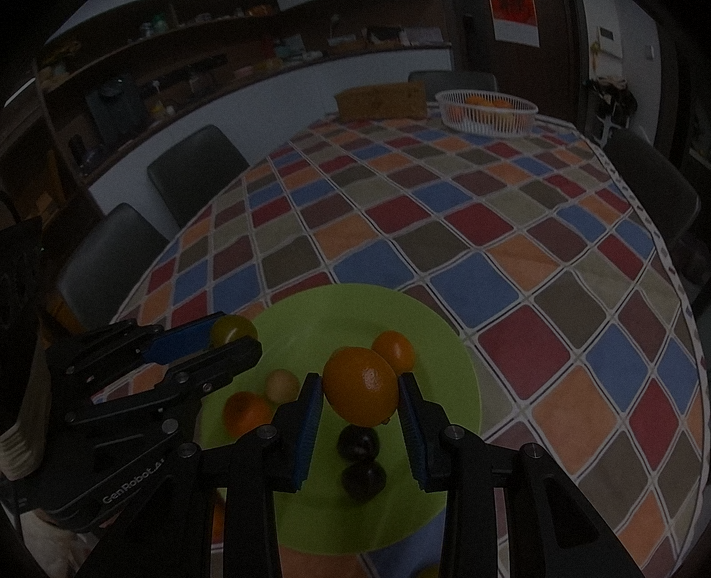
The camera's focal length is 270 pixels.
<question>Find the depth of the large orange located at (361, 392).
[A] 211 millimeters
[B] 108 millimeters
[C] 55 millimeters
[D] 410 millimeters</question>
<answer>[B]</answer>
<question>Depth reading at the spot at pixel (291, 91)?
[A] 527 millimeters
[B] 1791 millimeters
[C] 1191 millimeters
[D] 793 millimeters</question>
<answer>[C]</answer>
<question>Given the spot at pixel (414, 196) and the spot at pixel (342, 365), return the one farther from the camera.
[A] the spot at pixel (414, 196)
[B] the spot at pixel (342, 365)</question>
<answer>[A]</answer>
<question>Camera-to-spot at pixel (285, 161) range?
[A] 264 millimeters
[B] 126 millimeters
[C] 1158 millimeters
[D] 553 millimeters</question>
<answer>[D]</answer>
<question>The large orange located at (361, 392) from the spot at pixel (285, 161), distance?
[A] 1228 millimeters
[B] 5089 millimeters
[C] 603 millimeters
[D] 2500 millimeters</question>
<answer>[C]</answer>
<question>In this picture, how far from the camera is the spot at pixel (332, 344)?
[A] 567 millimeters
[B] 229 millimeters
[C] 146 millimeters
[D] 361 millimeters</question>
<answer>[B]</answer>
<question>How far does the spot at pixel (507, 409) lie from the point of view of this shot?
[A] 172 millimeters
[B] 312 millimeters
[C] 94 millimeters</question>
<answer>[A]</answer>
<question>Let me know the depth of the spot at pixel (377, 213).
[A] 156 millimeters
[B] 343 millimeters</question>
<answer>[B]</answer>
